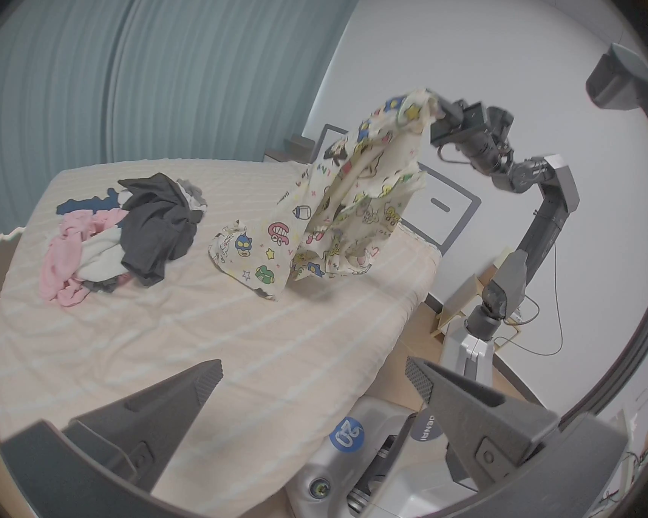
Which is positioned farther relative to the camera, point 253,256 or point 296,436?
point 253,256

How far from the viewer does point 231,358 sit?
29.8cm

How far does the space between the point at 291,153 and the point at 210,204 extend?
5.033 ft

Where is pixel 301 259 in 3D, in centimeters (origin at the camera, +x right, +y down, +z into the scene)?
(-4.7, 0.2, 40.8)

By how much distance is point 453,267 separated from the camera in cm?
138.0

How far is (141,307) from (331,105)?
2077mm

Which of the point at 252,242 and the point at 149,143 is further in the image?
the point at 149,143

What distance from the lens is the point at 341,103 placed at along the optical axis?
152.1 centimetres

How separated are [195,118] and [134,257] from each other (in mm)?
1433

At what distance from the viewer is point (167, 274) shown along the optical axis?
1.206 ft

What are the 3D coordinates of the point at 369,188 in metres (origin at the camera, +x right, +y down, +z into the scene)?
(0.069, -0.107, 0.287)

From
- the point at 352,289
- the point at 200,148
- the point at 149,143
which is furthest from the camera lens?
the point at 200,148

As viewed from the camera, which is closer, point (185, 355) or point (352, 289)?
point (185, 355)

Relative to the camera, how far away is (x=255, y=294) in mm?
436

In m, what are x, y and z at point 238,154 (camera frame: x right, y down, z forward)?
(-0.758, -0.943, 1.544)

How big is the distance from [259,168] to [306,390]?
52.88 inches

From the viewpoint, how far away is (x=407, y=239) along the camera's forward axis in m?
1.14

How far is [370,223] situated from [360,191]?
0.246 ft

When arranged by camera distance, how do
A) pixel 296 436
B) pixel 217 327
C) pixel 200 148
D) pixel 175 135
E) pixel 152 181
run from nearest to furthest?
pixel 296 436
pixel 217 327
pixel 152 181
pixel 175 135
pixel 200 148

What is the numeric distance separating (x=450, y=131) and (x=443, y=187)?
119.6cm

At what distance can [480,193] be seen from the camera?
1.10m

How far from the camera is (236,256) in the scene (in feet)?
1.36

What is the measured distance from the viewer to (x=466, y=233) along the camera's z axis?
1.25 meters
